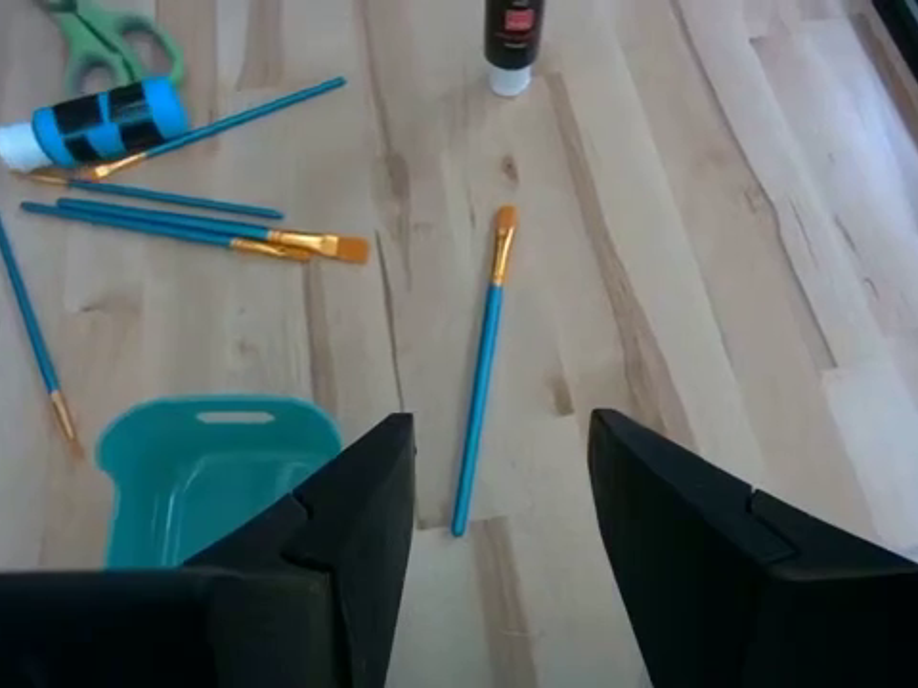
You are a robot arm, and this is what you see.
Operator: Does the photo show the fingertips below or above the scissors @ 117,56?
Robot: below
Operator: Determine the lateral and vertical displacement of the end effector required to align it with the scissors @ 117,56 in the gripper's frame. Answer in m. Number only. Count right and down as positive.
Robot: (-0.231, -0.087)
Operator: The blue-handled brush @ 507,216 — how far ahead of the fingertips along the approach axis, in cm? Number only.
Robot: 26.6
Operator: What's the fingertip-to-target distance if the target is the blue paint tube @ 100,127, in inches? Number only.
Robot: 13.9
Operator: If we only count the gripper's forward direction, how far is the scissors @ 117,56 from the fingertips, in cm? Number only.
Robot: 34.4
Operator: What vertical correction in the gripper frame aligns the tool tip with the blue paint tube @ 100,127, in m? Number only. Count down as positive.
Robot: -0.045
